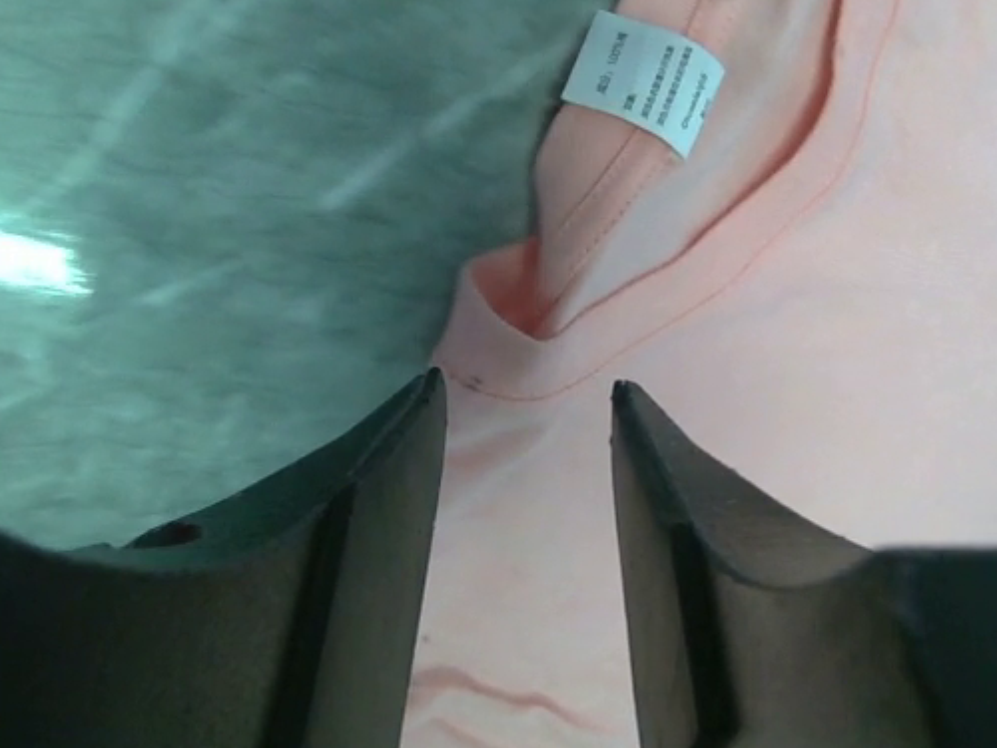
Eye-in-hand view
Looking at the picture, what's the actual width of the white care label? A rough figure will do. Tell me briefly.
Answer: Around 1 inch across.
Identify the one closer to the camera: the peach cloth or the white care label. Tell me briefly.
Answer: The white care label is nearer the lens.
